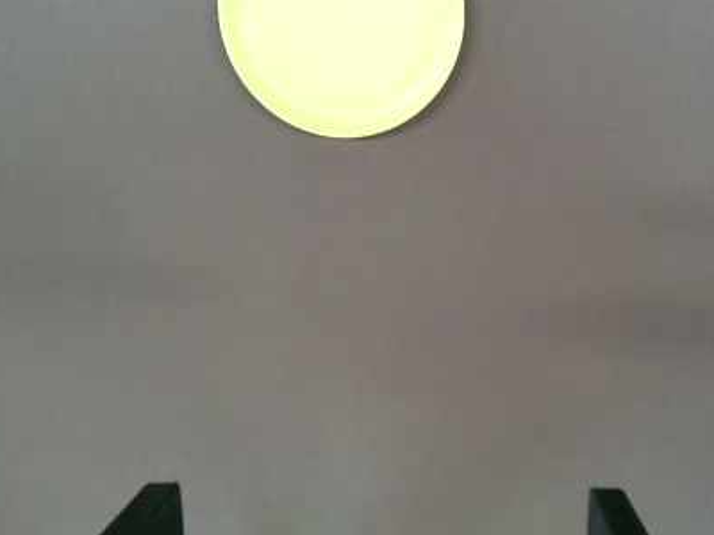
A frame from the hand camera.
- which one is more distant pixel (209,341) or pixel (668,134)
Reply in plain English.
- That's pixel (209,341).
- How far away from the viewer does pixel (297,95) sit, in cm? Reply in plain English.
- Its depth is about 55.4 centimeters.
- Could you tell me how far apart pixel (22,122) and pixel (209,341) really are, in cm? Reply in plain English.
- I'd say 23.9 centimeters.
